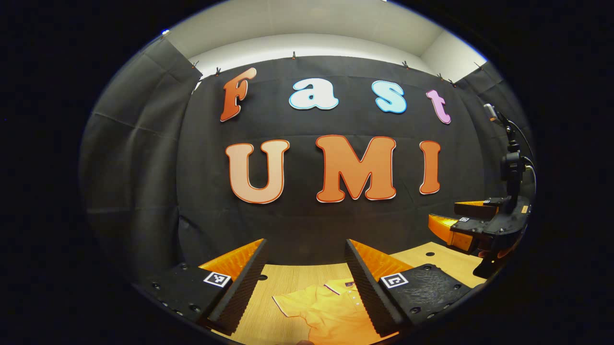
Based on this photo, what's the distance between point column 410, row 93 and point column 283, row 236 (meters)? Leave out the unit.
1.146
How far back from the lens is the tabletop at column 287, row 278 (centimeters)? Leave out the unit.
54.7
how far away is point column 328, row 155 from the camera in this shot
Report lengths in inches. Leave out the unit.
25.5
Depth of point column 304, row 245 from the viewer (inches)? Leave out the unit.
26.3
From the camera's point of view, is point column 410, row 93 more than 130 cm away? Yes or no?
No.
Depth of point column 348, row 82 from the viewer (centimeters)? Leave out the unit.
65.8
